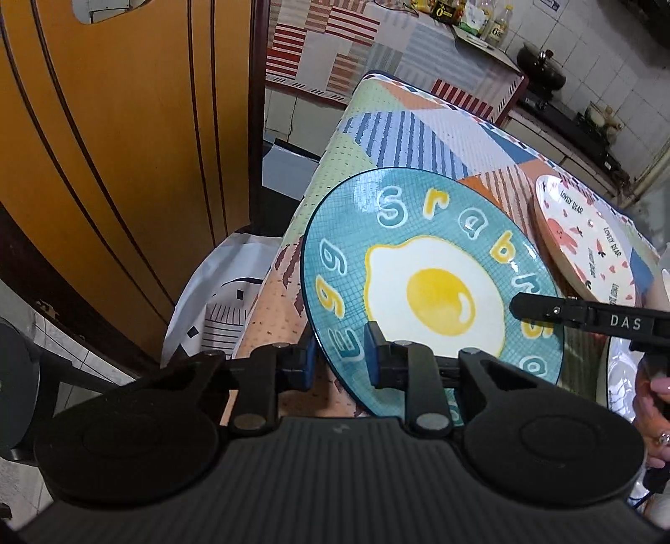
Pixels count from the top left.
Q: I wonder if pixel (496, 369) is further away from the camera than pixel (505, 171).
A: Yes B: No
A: B
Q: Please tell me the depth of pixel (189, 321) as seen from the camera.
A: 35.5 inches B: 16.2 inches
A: B
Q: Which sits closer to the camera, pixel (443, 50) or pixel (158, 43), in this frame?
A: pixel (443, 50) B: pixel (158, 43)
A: B
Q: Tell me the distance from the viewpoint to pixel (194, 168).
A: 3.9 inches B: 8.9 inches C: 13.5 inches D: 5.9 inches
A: C
